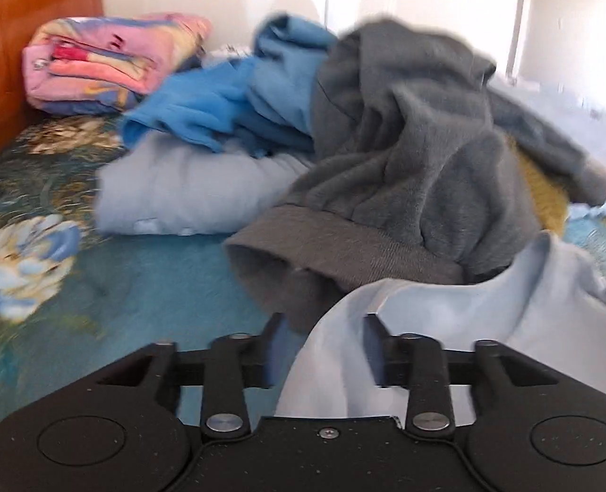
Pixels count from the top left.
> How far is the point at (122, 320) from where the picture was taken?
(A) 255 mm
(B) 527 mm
A
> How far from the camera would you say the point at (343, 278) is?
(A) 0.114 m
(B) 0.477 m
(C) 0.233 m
C
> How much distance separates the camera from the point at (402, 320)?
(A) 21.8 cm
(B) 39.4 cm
A
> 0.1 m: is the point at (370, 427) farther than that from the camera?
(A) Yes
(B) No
B
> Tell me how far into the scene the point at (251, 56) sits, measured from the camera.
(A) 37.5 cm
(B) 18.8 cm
A
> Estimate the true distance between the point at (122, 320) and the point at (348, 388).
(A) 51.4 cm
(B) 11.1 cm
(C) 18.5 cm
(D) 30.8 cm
C
